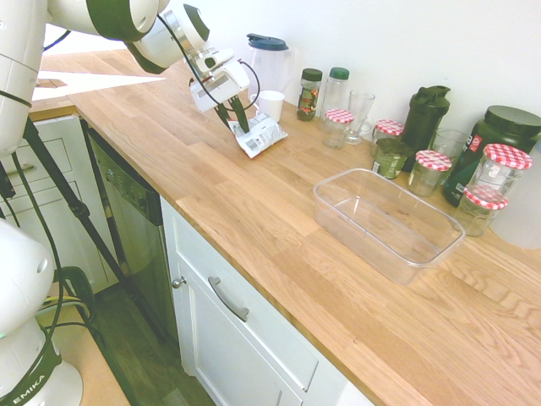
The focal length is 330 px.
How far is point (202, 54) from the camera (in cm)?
80.5
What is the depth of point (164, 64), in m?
0.75
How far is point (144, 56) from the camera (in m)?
0.70
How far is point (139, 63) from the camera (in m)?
0.72
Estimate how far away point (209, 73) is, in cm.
83.0
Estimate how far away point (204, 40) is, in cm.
74.3
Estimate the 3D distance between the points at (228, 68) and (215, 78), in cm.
6.4
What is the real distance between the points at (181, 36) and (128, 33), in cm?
13.6
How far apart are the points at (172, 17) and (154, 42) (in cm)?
6.4
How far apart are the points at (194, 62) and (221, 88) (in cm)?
8.7
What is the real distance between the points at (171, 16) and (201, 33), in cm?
6.8
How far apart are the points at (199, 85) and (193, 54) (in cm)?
9.2
